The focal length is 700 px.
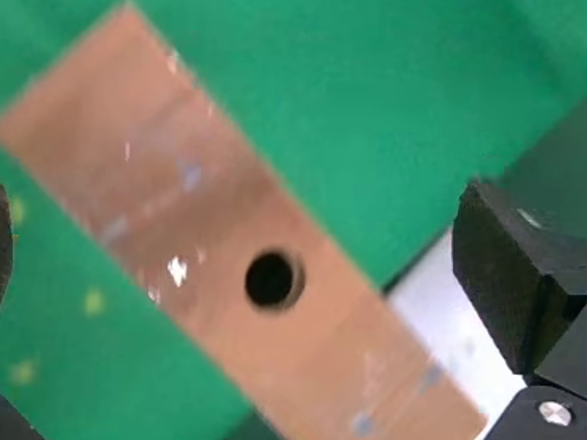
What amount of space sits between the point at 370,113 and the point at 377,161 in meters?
0.035

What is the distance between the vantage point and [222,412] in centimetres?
50.6

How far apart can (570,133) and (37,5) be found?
416 mm

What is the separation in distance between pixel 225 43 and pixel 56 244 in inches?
6.67

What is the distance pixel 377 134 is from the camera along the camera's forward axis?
50.2 cm

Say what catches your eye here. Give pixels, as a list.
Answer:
- cardboard box (147, 158)

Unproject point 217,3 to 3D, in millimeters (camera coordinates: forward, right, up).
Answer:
(437, -49, 139)

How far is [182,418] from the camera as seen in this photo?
1.618ft

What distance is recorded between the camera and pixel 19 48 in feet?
1.299

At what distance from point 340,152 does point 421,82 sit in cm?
8.0

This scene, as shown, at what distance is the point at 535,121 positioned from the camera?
1.824 feet

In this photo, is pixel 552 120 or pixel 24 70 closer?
pixel 24 70

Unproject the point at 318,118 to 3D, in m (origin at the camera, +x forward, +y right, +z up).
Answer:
(0.480, 0.016, 0.070)

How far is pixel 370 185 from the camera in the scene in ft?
1.662

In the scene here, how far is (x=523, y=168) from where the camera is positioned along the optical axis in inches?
22.25

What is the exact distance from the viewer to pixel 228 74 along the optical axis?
1.470 ft
